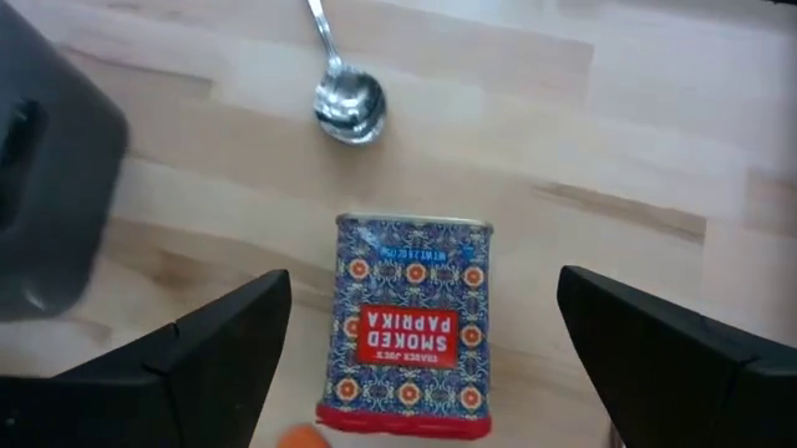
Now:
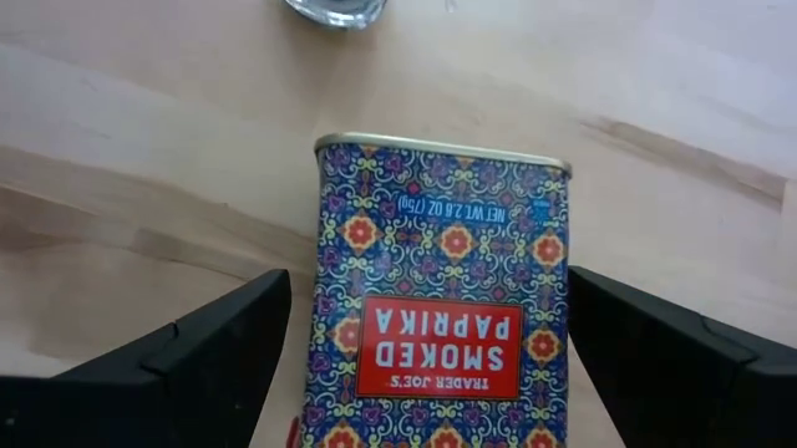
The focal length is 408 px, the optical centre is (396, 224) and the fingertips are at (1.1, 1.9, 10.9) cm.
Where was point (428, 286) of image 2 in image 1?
[399, 299]
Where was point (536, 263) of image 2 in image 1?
[466, 284]
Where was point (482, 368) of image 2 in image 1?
[433, 349]
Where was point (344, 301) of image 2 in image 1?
[349, 308]
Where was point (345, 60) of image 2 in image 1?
[363, 159]
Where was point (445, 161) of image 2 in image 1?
[407, 226]
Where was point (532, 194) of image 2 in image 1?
[462, 243]
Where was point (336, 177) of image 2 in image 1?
[345, 238]
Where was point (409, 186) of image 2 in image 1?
[386, 241]
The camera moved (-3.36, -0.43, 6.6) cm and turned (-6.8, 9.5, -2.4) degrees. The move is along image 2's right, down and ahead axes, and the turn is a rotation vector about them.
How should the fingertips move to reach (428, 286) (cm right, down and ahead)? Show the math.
Same point in image 1: (399, 299)
Lens distortion: small
Without the rotation = (399, 299) rotated by (6.8, -9.5, 2.4) degrees = (329, 249)
Disparity in x = 329 - 428 = -99 px
Pixels from centre = 329 - 396 = -67 px
Depth = (focal length * move right - pixels from centre * move ahead) / disparity = (408 * (-3.36) - (-67) * 6.6) / (-99) = (-1370.88 - (-442.2)) / (-99) = -928.68 / (-99) = 9.4 cm
Right of the camera = (x - centre x) * depth / focal length = (428 - 396) * 9.4 / 408 = 0.7 cm
Down from the camera = (y - centre y) * depth / focal length = (286 - 224) * 9.4 / 408 = 1.4 cm
From the fingertips = (right, down, depth) - fingertips = (0.7, 1.4, 9.4) - (1.1, 1.9, 10.9) = (-0.4, -0.5, -1.5) cm
If I closed now, would that point be between the fingertips? yes
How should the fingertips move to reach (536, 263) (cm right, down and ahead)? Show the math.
Same point in image 1: (466, 284)
Lens distortion: small
Without the rotation = (466, 284) rotated by (6.8, -9.5, 2.4) degrees = (396, 236)
Disparity in x = 396 - 536 = -140 px
Pixels from centre = 396 - 396 = 0 px
Depth = (focal length * move right - pixels from centre * move ahead) / disparity = (408 * (-3.36) - 0 * 6.6) / (-140) = (-1370.88 - 0) / (-140) = -1370.88 / (-140) = 9.8 cm
Right of the camera = (x - centre x) * depth / focal length = (536 - 396) * 9.8 / 408 = 3.4 cm
Down from the camera = (y - centre y) * depth / focal length = (263 - 224) * 9.8 / 408 = 0.9 cm
From the fingertips = (right, down, depth) - fingertips = (3.4, 0.9, 9.8) - (1.1, 1.9, 10.9) = (2.3, -1.0, -1.1) cm
If I closed now, would that point be between the fingertips? maybe
